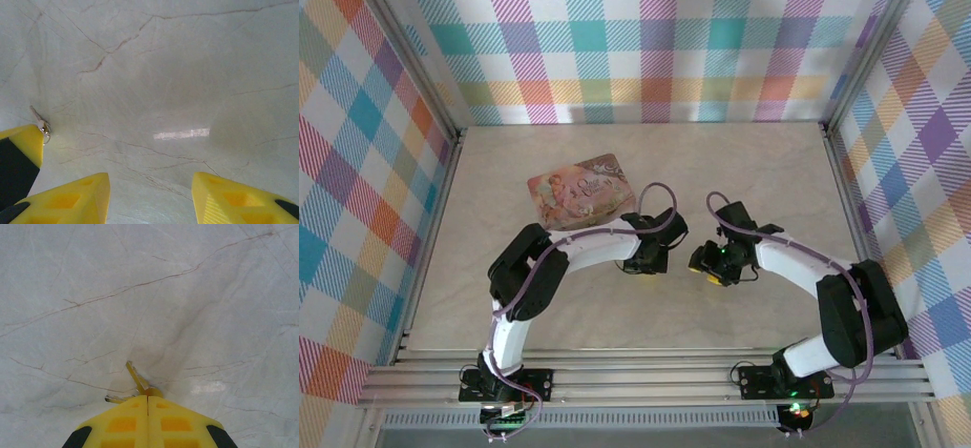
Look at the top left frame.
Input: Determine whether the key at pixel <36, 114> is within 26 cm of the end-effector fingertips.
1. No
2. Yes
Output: 2
